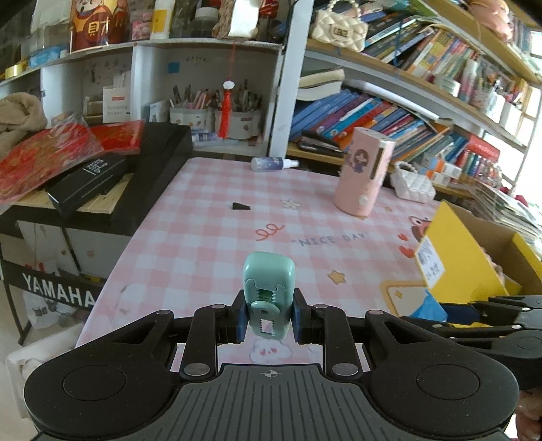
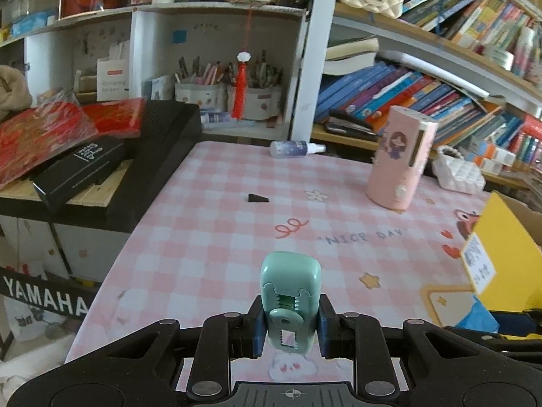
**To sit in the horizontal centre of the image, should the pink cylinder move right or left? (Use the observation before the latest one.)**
Left.

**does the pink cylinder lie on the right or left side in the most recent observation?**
Right.

